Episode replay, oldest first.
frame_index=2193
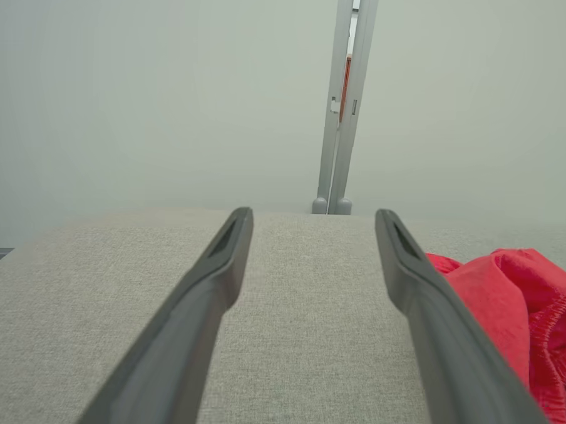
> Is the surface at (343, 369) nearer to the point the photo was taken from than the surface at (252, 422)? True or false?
False.
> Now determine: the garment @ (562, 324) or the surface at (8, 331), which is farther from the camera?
The surface at (8, 331).
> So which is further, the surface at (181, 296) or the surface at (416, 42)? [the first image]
The surface at (416, 42).
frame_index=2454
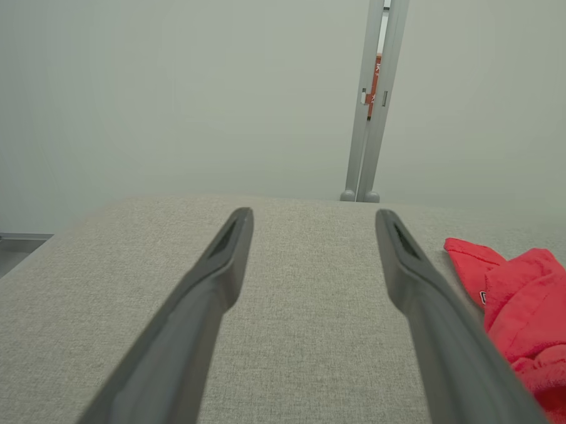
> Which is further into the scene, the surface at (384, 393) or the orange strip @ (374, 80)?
The orange strip @ (374, 80).
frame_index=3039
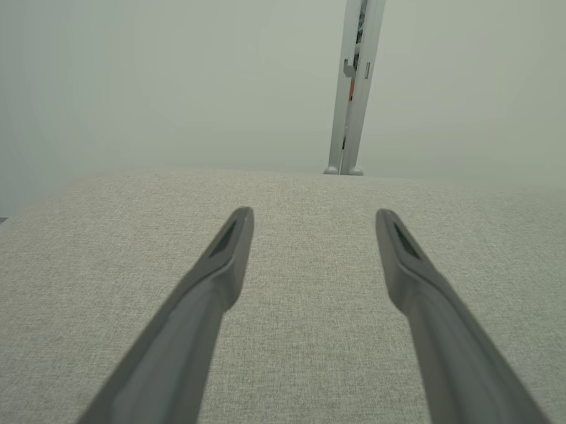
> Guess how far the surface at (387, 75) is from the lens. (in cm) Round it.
68 cm.
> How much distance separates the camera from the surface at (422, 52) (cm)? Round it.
65 cm.
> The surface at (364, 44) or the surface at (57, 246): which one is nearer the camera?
The surface at (57, 246).
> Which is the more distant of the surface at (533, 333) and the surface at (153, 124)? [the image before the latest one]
The surface at (153, 124).
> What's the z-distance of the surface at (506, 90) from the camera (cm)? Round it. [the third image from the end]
68 cm.
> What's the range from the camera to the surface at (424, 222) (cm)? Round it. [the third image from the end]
49 cm.
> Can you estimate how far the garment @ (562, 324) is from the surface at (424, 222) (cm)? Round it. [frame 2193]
30 cm.
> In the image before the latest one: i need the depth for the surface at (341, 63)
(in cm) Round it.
66 cm.
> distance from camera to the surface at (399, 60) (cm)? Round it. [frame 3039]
66 cm.
